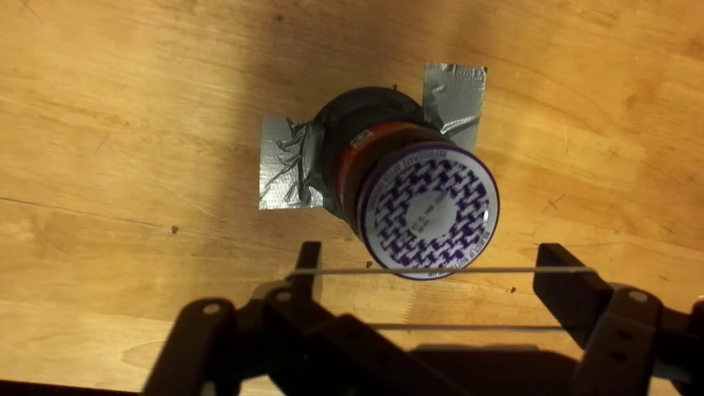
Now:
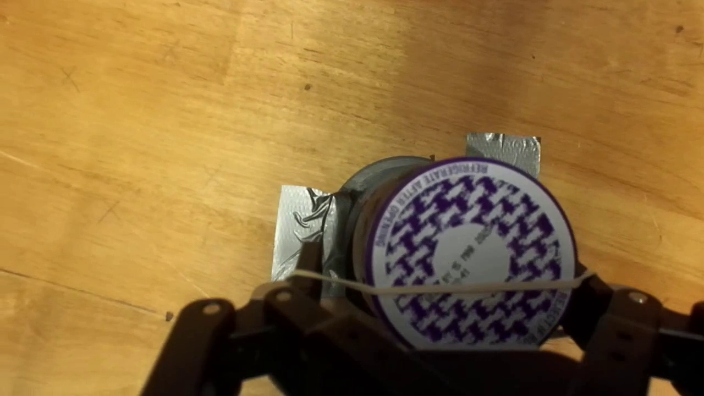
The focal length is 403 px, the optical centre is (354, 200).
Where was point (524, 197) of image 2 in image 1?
[470, 172]
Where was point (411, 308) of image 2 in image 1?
[390, 247]
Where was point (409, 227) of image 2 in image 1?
[391, 196]
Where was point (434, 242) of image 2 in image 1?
[407, 204]
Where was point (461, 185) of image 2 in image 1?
[427, 165]
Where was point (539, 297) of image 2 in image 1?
[472, 235]
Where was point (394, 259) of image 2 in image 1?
[380, 217]
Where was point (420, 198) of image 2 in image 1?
[399, 176]
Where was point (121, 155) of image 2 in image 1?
[103, 90]
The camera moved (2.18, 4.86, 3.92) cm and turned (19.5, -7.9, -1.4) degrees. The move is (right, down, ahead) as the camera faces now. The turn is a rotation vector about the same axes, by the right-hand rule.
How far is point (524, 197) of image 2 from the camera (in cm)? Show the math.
Match in image 1: (470, 172)
Lens distortion: small
Without the rotation = (470, 172) rotated by (-19.5, 7.9, 1.4) degrees = (538, 318)
Parallax in y = 318 - 197 = 121 px
Pixels from centre = 318 - 200 = 118 px
Depth = (focal length * move down - pixels from centre * move ahead) / parallax = (403 * 4.86 - 118 * 3.92) / 121 = (1958.58 - 462.56) / 121 = 1496.02 / 121 = 12.4 cm
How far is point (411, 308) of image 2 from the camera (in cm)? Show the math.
Match in image 1: (390, 247)
Lens distortion: small
Without the rotation = (390, 247) rotated by (-19.5, 7.9, 1.4) degrees = (452, 403)
Parallax in y = 403 - 308 = 95 px
Pixels from centre = 403 - 200 = 203 px
Depth = (focal length * move down - pixels from centre * move ahead) / parallax = (403 * 4.86 - 203 * 3.92) / 95 = (1958.58 - 795.76) / 95 = 1162.82 / 95 = 12.2 cm
